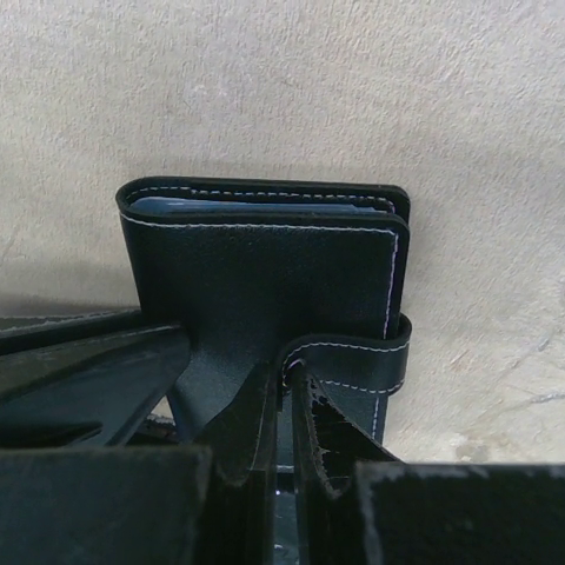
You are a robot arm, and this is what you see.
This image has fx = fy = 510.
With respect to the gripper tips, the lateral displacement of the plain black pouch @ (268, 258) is 0.5 cm to the left.
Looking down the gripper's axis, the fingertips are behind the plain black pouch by 1.9 cm.
